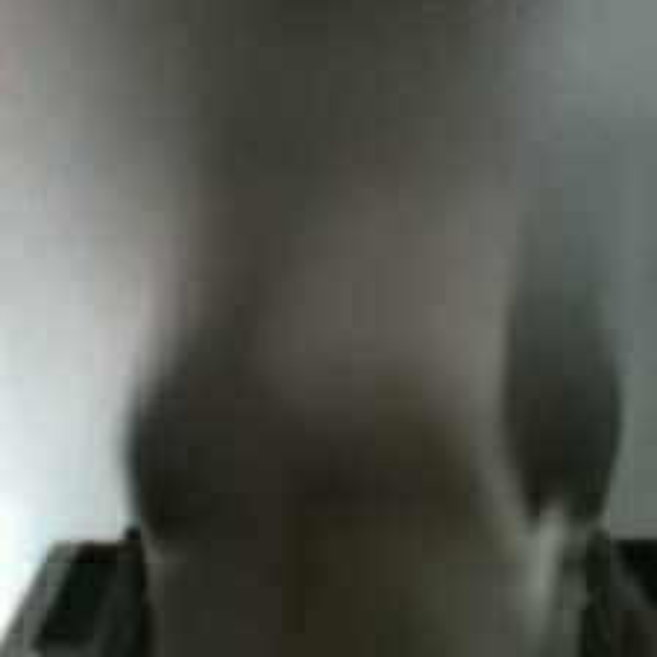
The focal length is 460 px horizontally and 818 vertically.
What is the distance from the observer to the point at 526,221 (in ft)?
0.24

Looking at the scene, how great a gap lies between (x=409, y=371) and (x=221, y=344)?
0.03m

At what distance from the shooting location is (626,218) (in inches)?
2.93

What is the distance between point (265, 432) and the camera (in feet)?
0.27

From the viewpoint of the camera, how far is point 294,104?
0.07 meters

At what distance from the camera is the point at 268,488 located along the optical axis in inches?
3.36

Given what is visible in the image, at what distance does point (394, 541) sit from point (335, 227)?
0.04m

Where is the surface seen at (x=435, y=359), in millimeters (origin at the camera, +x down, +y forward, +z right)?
(4, 80, 18)

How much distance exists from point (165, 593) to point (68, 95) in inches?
2.12

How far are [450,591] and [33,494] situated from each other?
0.259 feet

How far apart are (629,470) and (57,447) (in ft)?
0.34

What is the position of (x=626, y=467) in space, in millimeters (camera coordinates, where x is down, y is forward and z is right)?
(15, 85, 54)

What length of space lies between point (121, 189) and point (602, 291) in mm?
78

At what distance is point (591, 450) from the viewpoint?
8.4cm

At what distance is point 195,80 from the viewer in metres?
0.07

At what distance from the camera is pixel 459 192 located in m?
0.07

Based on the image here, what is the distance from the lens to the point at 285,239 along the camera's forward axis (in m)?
0.07

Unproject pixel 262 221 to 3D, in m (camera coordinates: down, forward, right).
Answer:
(-0.009, 0.074, -0.011)
